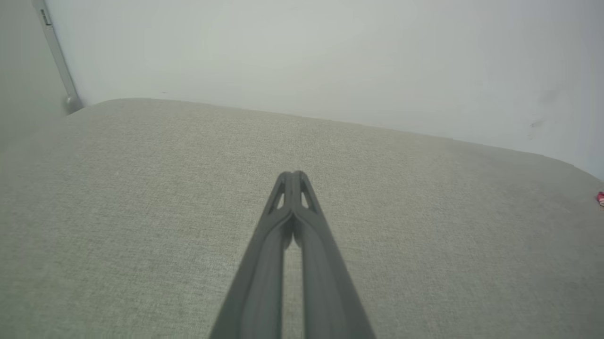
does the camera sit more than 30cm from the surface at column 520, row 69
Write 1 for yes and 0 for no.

1

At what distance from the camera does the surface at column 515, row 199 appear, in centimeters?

32.6cm

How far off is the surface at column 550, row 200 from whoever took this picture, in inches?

13.5in

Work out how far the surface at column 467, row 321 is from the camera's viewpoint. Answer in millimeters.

186mm

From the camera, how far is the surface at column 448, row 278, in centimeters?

21.3cm

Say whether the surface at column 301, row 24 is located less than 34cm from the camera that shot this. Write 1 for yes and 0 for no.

0

